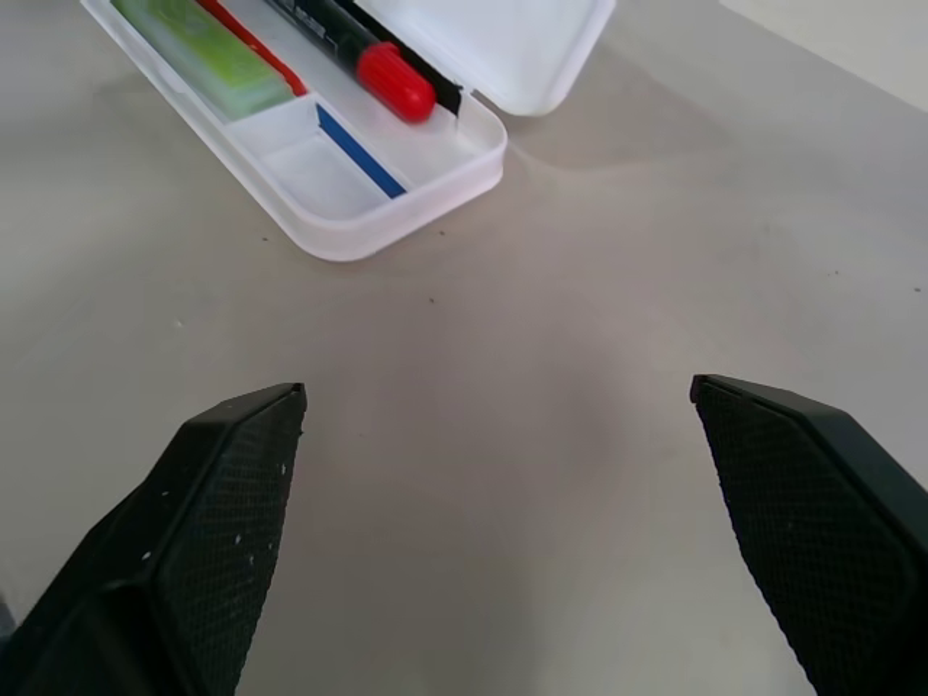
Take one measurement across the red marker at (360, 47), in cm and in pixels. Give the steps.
Physical span ≈ 1.6 cm
Endpoints: (344, 66), (372, 35)
Span in pixels = √((372 − 344)² + (66 − 35)²) = 42 px
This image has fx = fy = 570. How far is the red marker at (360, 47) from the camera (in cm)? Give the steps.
Distance = focal length × physical span / span in pixels = 570 × 1.6 / 42 = 21.7 cm
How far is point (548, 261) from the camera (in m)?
0.195
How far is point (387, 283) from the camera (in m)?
0.183
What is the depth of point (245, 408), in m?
0.082
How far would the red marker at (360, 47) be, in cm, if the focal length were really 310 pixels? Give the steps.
Distance = focal length × physical span / span in pixels = 310 × 1.6 / 42 = 11.8 cm
